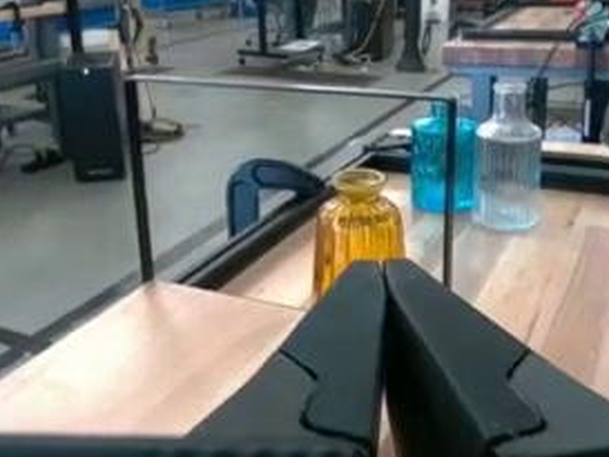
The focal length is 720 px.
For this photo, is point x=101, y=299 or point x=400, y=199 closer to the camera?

point x=400, y=199

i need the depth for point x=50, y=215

approx. 3.27 meters

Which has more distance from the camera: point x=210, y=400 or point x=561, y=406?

point x=210, y=400

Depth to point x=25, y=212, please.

approx. 3.31 meters

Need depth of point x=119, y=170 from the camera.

approx. 3.72 meters

